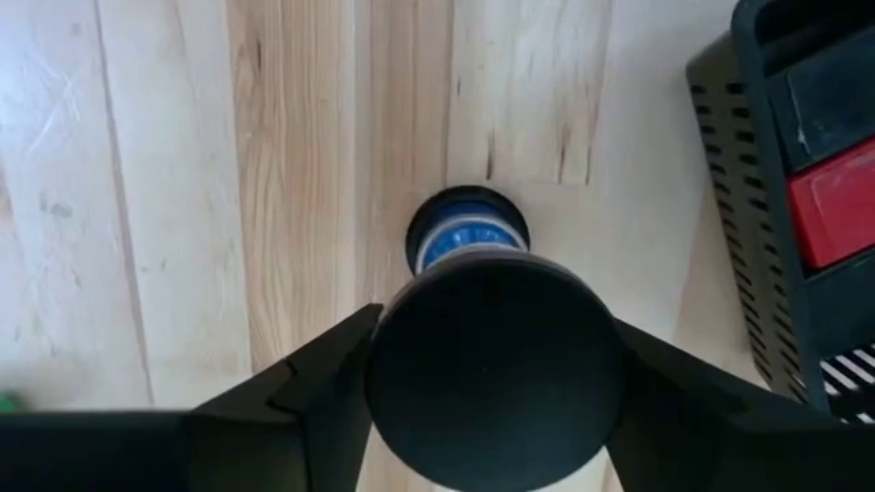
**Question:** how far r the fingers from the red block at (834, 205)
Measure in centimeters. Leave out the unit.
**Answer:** 13.4

